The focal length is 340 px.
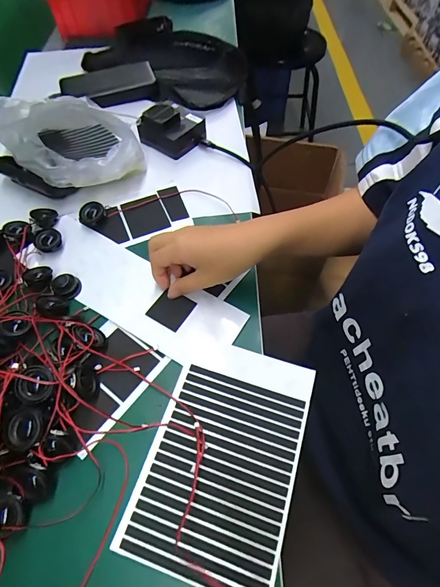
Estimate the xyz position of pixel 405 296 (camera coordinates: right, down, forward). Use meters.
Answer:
(0.131, 0.002, 0.239)

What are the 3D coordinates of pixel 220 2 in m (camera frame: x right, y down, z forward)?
(0.001, -0.691, 0.804)

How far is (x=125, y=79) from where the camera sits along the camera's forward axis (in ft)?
1.793

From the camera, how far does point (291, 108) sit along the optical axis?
164.7cm

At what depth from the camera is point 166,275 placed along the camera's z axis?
35.5 cm

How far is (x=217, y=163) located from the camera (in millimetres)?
482

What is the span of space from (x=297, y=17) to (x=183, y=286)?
1.265 metres

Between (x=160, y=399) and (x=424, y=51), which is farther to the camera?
(x=424, y=51)

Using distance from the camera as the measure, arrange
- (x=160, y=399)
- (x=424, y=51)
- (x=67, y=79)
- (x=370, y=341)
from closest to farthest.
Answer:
(x=370, y=341)
(x=160, y=399)
(x=67, y=79)
(x=424, y=51)

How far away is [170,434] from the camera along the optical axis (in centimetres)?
29.3

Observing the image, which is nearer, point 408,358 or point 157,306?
point 408,358

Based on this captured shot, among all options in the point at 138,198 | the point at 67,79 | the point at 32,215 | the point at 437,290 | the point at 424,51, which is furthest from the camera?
the point at 424,51

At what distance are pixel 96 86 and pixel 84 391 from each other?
48.0 centimetres

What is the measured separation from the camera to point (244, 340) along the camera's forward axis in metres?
0.338

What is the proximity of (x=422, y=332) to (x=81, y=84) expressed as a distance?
60.0 cm

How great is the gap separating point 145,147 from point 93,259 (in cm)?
21.0

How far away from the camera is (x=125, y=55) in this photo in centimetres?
69.6

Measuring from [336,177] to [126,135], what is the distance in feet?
1.674

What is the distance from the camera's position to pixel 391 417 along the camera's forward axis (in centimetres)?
25.9

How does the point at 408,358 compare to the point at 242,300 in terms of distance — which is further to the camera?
the point at 242,300

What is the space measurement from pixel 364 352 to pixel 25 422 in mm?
283

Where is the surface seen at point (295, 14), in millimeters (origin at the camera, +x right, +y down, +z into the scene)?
(251, -931, 1130)

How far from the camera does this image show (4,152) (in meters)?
0.435
